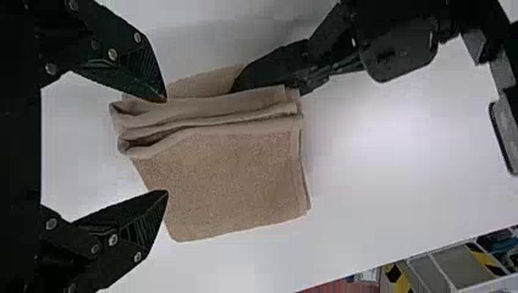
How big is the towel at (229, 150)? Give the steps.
Actual size ≈ 16.8 cm
Edges: (137, 170), (300, 135)
Apparent size = √((300 − 137)² + (170 − 135)²) = 167 px
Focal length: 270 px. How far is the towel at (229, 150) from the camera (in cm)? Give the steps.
Depth = focal length × actual size / apparent size = 270 × 16.8 / 167 = 27.2 cm
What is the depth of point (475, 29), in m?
0.161
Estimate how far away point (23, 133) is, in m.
0.090
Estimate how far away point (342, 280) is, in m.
2.153
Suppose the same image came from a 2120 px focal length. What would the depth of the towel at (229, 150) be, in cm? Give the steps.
Depth = focal length × actual size / apparent size = 2120 × 16.8 / 167 = 213.3 cm
